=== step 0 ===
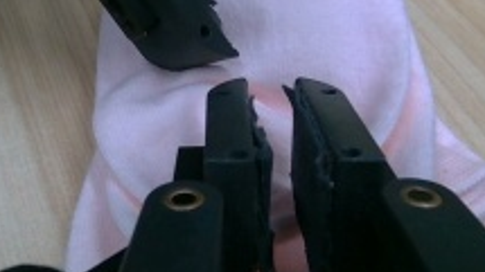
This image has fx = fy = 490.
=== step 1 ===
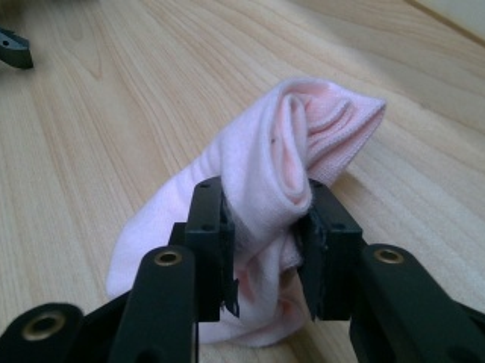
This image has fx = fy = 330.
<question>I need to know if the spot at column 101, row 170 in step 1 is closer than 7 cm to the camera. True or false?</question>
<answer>false</answer>
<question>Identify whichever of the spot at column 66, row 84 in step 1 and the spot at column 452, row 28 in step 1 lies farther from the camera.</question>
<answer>the spot at column 66, row 84 in step 1</answer>
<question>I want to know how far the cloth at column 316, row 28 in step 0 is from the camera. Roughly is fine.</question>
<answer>11 cm</answer>
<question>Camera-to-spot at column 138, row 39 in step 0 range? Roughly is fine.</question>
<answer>10 cm</answer>
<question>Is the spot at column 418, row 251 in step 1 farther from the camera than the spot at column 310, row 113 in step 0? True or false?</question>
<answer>true</answer>
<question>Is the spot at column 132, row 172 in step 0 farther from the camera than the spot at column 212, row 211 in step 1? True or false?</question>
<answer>true</answer>
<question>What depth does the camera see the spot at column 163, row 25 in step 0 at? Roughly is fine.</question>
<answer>11 cm</answer>
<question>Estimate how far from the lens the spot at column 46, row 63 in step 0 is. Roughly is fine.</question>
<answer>13 cm</answer>
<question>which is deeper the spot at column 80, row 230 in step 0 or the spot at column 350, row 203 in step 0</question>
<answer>the spot at column 80, row 230 in step 0</answer>
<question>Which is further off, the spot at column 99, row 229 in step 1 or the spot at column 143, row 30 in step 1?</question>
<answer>the spot at column 143, row 30 in step 1</answer>
